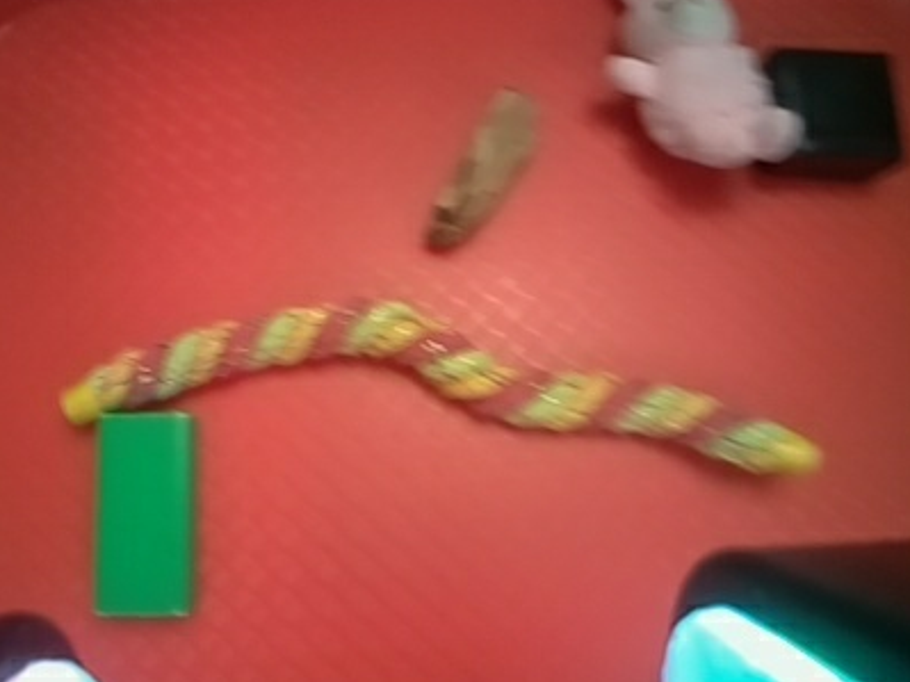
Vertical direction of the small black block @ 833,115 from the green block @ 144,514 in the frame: up
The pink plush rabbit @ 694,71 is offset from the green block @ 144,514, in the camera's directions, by 6.8 in to the right, 5.5 in up and 0.5 in forward.
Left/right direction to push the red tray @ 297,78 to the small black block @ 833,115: right.
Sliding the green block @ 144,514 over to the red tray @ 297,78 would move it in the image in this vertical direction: up.
